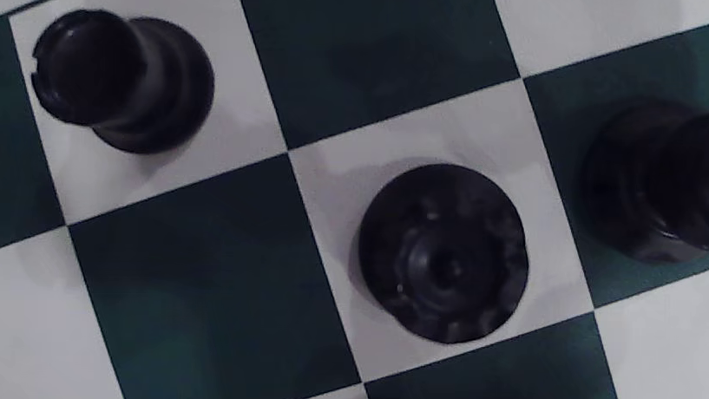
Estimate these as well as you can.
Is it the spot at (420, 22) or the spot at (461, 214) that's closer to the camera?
the spot at (461, 214)
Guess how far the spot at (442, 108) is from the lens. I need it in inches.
6.4 inches
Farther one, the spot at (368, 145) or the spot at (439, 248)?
the spot at (368, 145)
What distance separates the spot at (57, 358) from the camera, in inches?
6.5 inches
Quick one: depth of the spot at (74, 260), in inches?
6.5 inches
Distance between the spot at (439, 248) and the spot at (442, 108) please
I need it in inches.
2.1 inches
